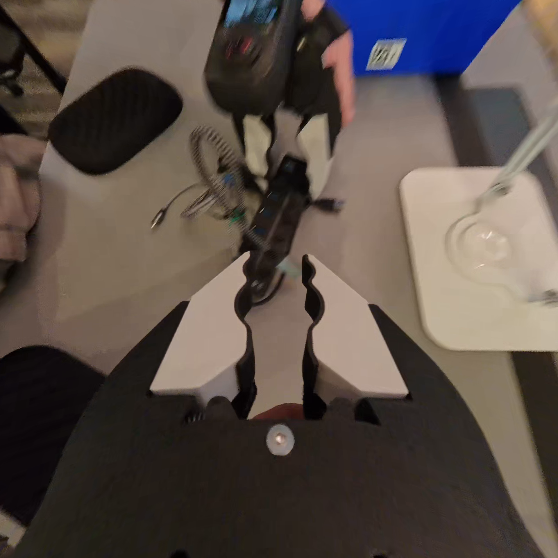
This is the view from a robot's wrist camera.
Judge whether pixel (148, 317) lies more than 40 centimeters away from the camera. nope
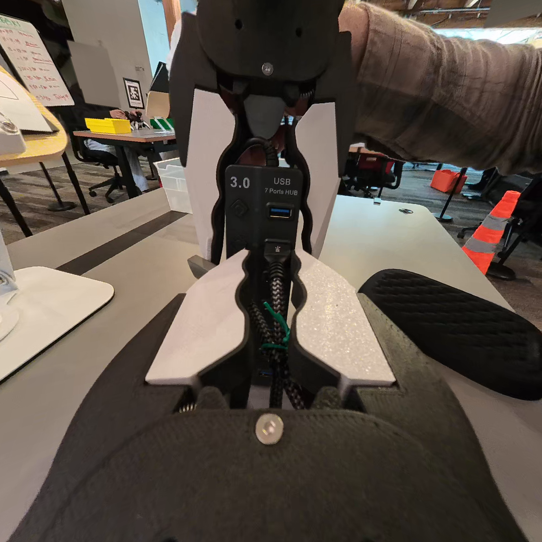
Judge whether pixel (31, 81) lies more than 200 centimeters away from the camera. nope
